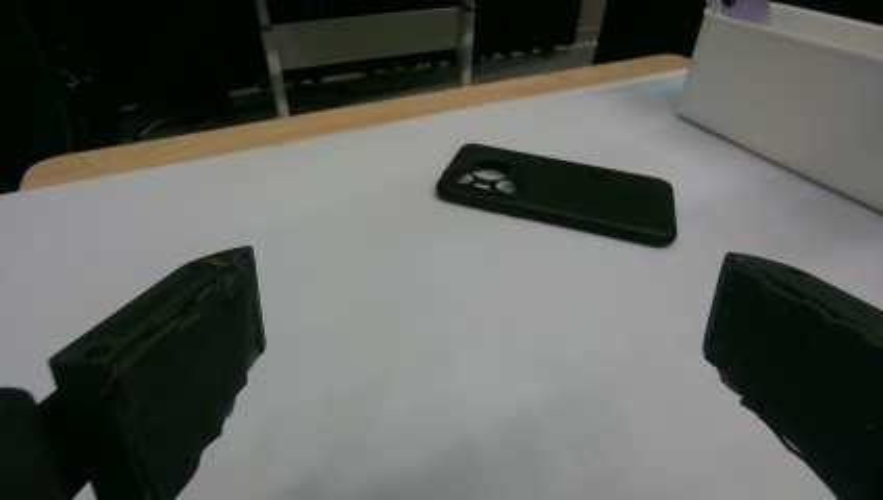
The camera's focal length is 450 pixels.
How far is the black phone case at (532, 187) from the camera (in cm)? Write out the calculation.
Actual span ≈ 15.9 cm
Opposite edges: (446, 170), (672, 215)
Span in pixels = √((672 - 446)² + (215 - 170)²) = 230 px
Distance from the camera = focal length × actual span / span in pixels = 450 × 15.9 / 230 = 31.1 cm
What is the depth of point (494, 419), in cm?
19.8
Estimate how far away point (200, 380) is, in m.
0.07
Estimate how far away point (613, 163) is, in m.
0.37
